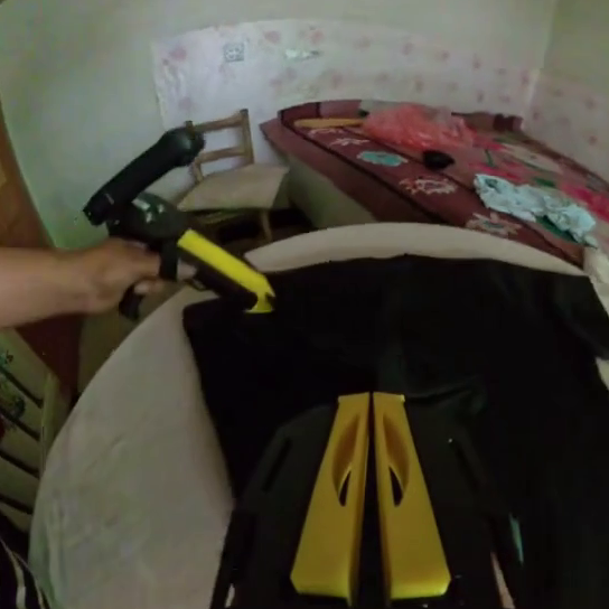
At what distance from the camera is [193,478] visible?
0.251 m

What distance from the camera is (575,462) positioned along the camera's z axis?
20.4 centimetres

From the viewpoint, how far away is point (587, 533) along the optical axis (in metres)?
0.149

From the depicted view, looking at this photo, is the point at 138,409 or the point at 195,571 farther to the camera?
the point at 138,409

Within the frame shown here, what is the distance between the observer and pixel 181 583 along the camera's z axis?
0.181 m

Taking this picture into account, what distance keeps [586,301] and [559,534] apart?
39.7cm

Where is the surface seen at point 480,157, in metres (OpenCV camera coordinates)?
(0.756, -0.734, 1.263)

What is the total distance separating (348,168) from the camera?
113.3 centimetres

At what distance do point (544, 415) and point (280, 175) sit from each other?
5.118 ft

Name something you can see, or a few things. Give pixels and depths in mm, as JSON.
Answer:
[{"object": "black t-shirt", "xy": [499, 357], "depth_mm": 309}, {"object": "table", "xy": [130, 480], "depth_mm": 255}, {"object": "wooden chair", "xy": [231, 178], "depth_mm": 1596}]

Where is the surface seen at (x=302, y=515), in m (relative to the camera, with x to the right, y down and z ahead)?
(-0.002, 0.049, 0.063)

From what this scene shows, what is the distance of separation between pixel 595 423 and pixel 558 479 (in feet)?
0.332

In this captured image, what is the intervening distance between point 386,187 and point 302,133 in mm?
790

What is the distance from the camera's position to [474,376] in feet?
0.959

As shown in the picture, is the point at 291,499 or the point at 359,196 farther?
the point at 359,196

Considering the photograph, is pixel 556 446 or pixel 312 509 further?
pixel 556 446

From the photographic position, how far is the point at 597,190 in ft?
4.131

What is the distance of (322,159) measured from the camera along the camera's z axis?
4.300 feet
